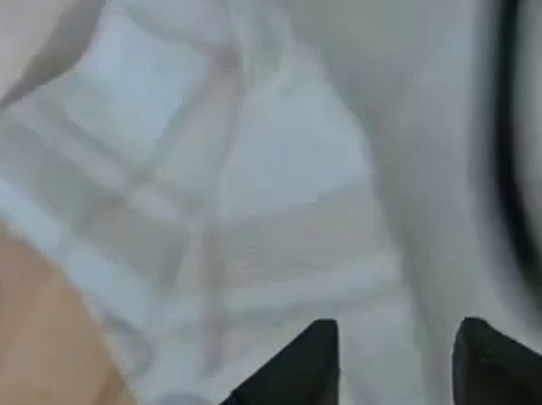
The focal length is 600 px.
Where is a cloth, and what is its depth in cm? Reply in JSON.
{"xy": [176, 168], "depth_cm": 22.4}
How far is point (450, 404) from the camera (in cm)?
17.6
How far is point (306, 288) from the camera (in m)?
0.198
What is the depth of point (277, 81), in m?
0.221
